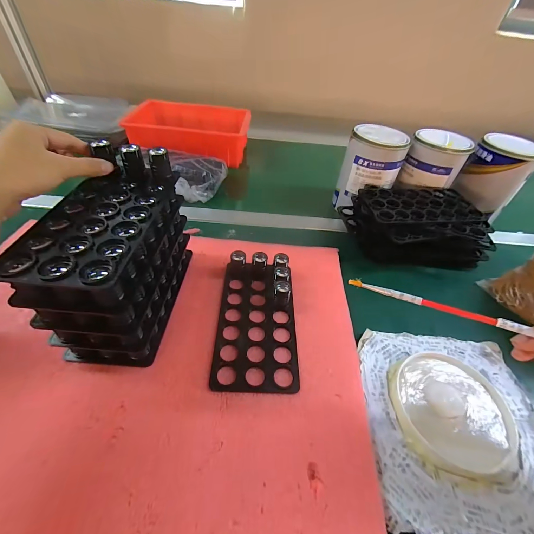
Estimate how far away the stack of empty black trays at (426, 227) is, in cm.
47.3
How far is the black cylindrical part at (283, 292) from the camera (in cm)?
36.5
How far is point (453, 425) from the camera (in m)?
0.280
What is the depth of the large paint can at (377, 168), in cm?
52.4
